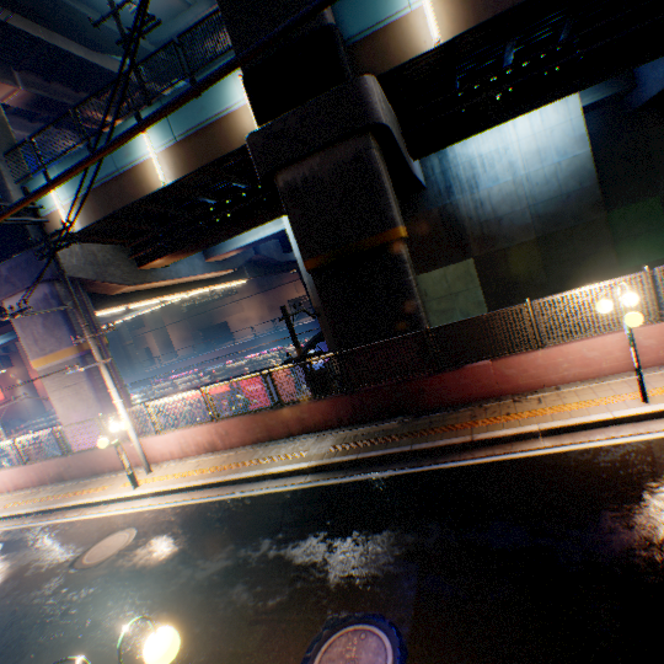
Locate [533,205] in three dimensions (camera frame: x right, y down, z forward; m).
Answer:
(9.59, -6.01, 18.47)

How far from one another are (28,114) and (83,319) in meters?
30.8

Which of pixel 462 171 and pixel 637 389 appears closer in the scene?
pixel 637 389

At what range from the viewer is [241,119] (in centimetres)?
1293

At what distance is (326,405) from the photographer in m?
11.7

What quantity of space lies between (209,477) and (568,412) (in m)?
9.58

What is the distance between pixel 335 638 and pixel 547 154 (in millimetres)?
20137

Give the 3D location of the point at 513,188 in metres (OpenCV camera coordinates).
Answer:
(8.68, -6.85, 18.57)

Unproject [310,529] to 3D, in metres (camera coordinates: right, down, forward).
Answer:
(-0.42, 3.91, 7.79)

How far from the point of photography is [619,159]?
18.7m

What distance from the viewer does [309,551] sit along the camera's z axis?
716cm

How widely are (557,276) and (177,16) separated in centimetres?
2957

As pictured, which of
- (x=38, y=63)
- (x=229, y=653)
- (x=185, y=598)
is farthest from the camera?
(x=38, y=63)

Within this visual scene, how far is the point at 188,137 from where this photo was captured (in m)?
13.7

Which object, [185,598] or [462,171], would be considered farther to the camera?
[462,171]

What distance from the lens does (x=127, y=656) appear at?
626 centimetres

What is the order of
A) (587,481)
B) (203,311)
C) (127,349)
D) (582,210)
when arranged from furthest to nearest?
(203,311) > (127,349) > (582,210) > (587,481)

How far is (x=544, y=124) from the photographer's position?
57.7ft

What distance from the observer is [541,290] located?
63.0 ft

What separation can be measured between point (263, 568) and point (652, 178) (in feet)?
76.5

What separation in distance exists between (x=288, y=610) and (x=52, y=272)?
52.6 ft

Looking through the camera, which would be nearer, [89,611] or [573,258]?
[89,611]

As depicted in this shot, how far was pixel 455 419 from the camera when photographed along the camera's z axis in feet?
32.0
